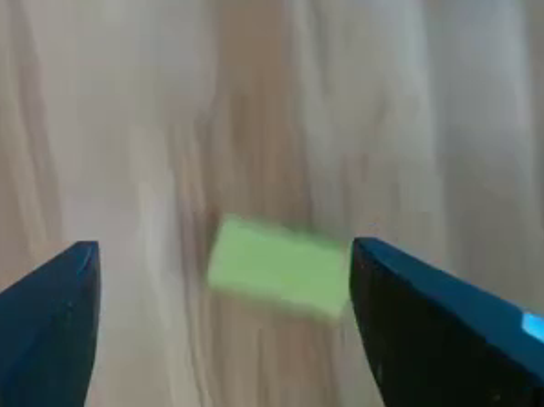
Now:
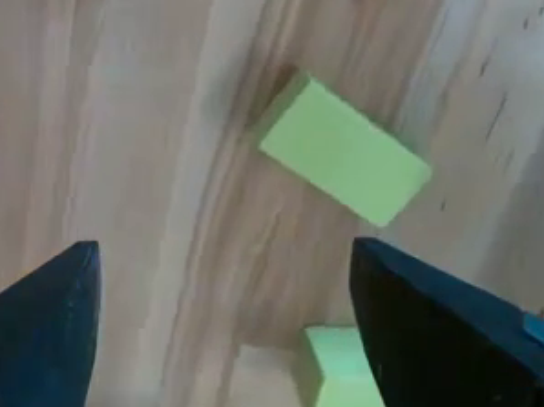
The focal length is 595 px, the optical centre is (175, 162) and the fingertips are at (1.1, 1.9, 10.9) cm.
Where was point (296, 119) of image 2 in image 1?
[226, 251]
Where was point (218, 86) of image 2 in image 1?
[166, 245]
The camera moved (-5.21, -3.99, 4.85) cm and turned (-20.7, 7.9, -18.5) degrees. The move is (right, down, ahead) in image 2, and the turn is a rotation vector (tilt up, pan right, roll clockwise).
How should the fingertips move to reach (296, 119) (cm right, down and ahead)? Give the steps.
Match in image 1: (226, 251)
Lens distortion: small
Corrected for the turn = (226, 251) rotated by (20.7, -7.9, 18.5) degrees = (148, 35)
Disparity in x = 148 − 296 = -148 px
Pixels from centre = 148 − 175 = -27 px
Depth = (focal length × move right − pixels from centre × move ahead) ÷ disparity = (595 × (-5.21) − (-27) × 4.85) ÷ (-148) = (-3099.95 − (-130.95)) ÷ (-148) = -2969 ÷ (-148) = 20.1 cm
Right of the camera = (x − centre x) × depth ÷ focal length = (296 − 175) × 20.1 ÷ 595 = 4.1 cm
Down from the camera = (y − centre y) × depth ÷ focal length = (119 − 162) × 20.1 ÷ 595 = -1.5 cm
From the fingertips = (right, down, depth) − fingertips = (4.1, -1.5, 20.1) − (1.1, 1.9, 10.9) = (3.0, -3.4, 9.2) cm
Between the fingers? no
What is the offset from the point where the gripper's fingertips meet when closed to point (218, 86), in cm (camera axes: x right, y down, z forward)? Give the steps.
Match in image 1: (166, 245)
Lens distortion: small
Corrected for the turn = (166, 245) rotated by (20.7, -7.9, 18.5) degrees = (92, 9)
Disparity in x = 92 − 218 = -126 px
Pixels from centre = 92 − 175 = -83 px
Depth = (focal length × move right − pixels from centre × move ahead) ÷ disparity = (595 × (-5.21) − (-83) × 4.85) ÷ (-126) = (-3099.95 − (-402.55)) ÷ (-126) = -2697.4 ÷ (-126) = 21.4 cm
Right of the camera = (x − centre x) × depth ÷ focal length = (218 − 175) × 21.4 ÷ 595 = 1.5 cm
Down from the camera = (y − centre y) × depth ÷ focal length = (86 − 162) × 21.4 ÷ 595 = -2.7 cm
From the fingertips = (right, down, depth) − fingertips = (1.5, -2.7, 21.4) − (1.1, 1.9, 10.9) = (0.4, -4.6, 10.5) cm
Between the fingers? no
